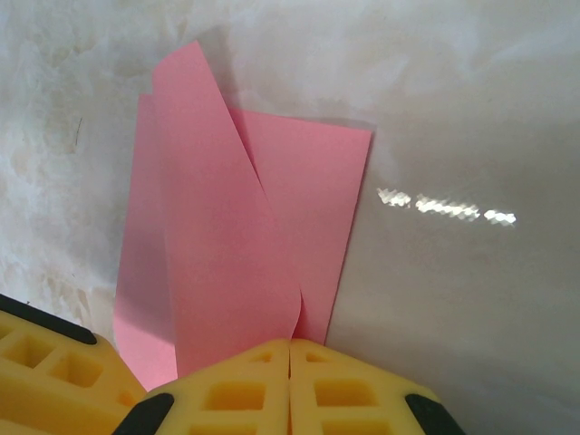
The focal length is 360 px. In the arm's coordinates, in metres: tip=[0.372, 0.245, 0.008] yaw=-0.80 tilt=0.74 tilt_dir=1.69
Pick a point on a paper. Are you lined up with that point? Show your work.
Paper: at (258, 213)
Where the gripper would land, going straight down: (294, 354)
Offset right in the image ≈ -0.008 m
Offset up in the image ≈ 0.037 m
Image right, in the arm's axes = (cos(yaw), sin(yaw)) = (cos(-0.80), sin(-0.80)) = (0.697, -0.717)
Image up, in the arm's axes = (-sin(yaw), cos(yaw)) = (0.717, 0.697)
Move = offset right * image right + offset up * image up = -0.008 * (0.697, -0.717) + 0.037 * (0.717, 0.697) = (0.021, 0.032) m
Target = tip + move = (0.372, 0.245) + (0.021, 0.032) = (0.393, 0.277) m
Distance to move = sqrt(0.021^2 + 0.032^2) = 0.038 m
Lined up (within 0.02 m)? 0.038 >= 0.02, so no
